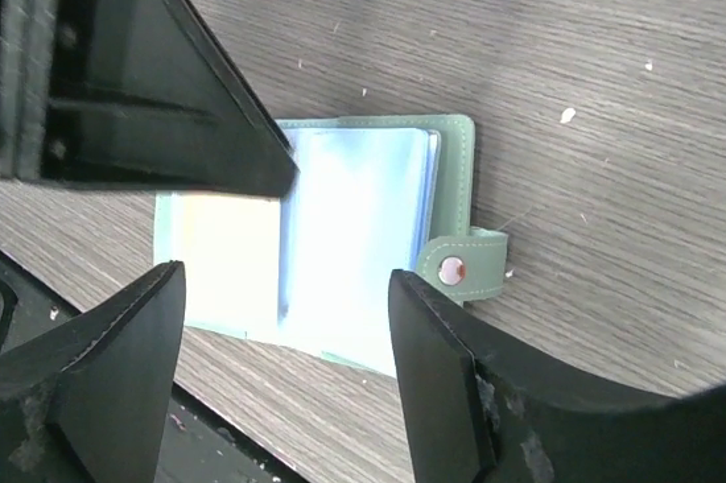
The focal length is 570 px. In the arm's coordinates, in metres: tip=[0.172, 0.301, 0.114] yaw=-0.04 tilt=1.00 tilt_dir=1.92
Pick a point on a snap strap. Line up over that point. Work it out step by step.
Snap strap: at (462, 265)
Spot straight below the gripper: (410, 260)
Error right in the image: about 0.029 m
Error up in the image: about 0.001 m
Image right, in the arm's axes = (cos(yaw), sin(yaw)) = (cos(-0.04), sin(-0.04)) = (0.999, -0.040)
Image up, in the arm's axes = (-sin(yaw), cos(yaw)) = (0.040, 0.999)
Move = error right * image right + error up * image up = 0.029 * (0.999, -0.040) + 0.001 * (0.040, 0.999) = (0.029, 0.000) m
New position = tip + move = (0.172, 0.301) + (0.029, 0.000) = (0.201, 0.301) m
Length of the move = sqrt(0.029^2 + 0.000^2) = 0.029 m
Lined up already (within 0.02 m)? 0.029 >= 0.02, so no
